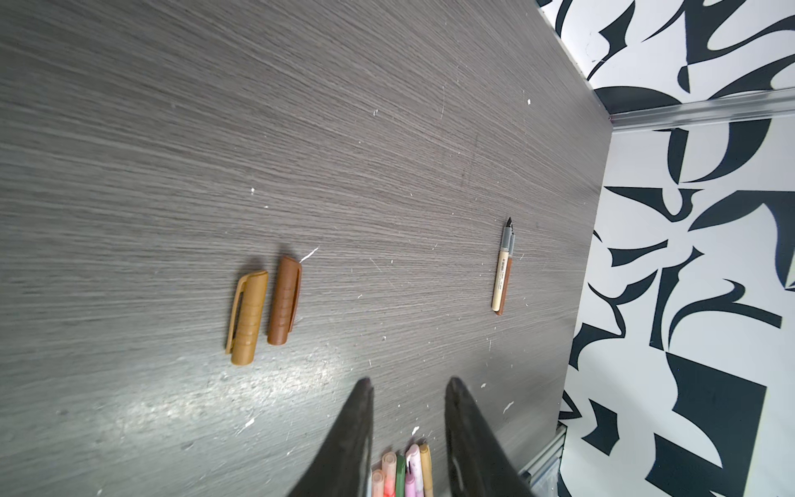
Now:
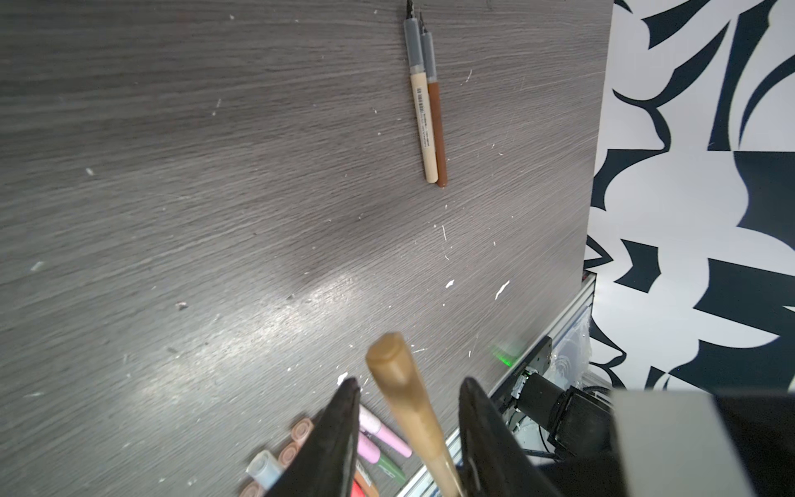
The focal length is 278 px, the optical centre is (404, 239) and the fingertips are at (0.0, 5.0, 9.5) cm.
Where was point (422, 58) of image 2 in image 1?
[509, 245]
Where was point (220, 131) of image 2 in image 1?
[431, 257]
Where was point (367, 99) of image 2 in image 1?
[481, 257]
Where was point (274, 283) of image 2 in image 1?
[416, 342]
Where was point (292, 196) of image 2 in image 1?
[440, 295]
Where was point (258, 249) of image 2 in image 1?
[419, 319]
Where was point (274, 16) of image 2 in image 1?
[464, 215]
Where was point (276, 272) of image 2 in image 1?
[419, 336]
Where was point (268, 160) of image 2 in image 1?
[439, 275]
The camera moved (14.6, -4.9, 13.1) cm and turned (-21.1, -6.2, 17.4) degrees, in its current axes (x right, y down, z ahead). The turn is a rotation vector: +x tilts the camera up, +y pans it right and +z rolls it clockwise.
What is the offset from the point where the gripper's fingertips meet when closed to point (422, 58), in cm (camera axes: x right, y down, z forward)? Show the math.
Match in image 1: (509, 245)
Lens distortion: small
With the camera's turn undone = (509, 245) rotated by (21.1, 6.2, -17.4) degrees = (536, 95)
Parallax in x = 536 − 422 = 114 px
Pixels from centre = 536 − 404 = 132 px
Depth = (focal length × move right − pixels from centre × move ahead) ÷ parallax = (278 × 14.6 − 132 × 13.1) ÷ 114 = (4058.8 − 1729.2) ÷ 114 = 2329.6 ÷ 114 = 20.4 cm
Right of the camera ≈ 1.4 cm
Down from the camera ≈ -12.4 cm
Offset = (right, down, depth) − fingertips = (1.4, -12.4, 20.4) − (0.0, 5.0, 9.5) = (1.4, -17.4, 10.9) cm
Between the fingers? no
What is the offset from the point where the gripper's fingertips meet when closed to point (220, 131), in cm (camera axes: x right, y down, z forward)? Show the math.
Match in image 1: (431, 257)
Lens distortion: small
With the camera's turn undone = (431, 257) rotated by (21.1, 6.2, -17.4) degrees = (452, 138)
Parallax in x = 452 − 220 = 232 px
Pixels from centre = 452 − 404 = 48 px
Depth = (focal length × move right − pixels from centre × move ahead) ÷ parallax = (278 × 14.6 − 48 × 13.1) ÷ 232 = (4058.8 − 628.8) ÷ 232 = 3430 ÷ 232 = 14.8 cm
Right of the camera ≈ -9.8 cm
Down from the camera ≈ -5.4 cm
Offset = (right, down, depth) − fingertips = (-9.8, -5.4, 14.8) − (0.0, 5.0, 9.5) = (-9.8, -10.4, 5.3) cm
Between the fingers? no
